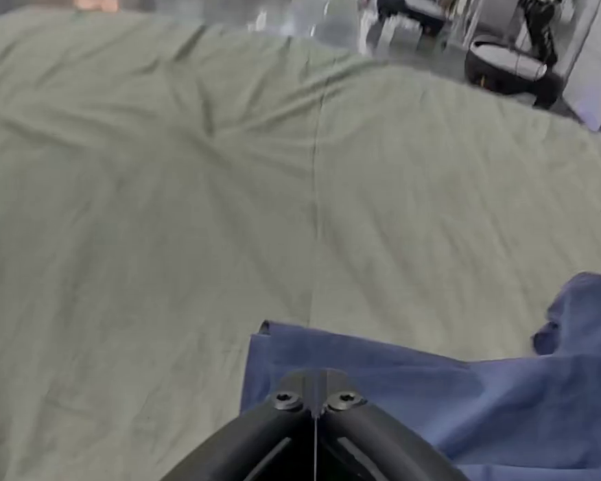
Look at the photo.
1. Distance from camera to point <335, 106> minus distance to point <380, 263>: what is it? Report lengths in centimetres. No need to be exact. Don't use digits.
twenty-two centimetres
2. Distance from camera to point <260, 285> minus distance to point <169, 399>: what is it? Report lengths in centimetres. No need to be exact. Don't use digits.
eight centimetres
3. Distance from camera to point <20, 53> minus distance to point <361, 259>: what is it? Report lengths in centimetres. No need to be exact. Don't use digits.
eighteen centimetres
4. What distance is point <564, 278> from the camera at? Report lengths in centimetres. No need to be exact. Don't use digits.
thirty-seven centimetres
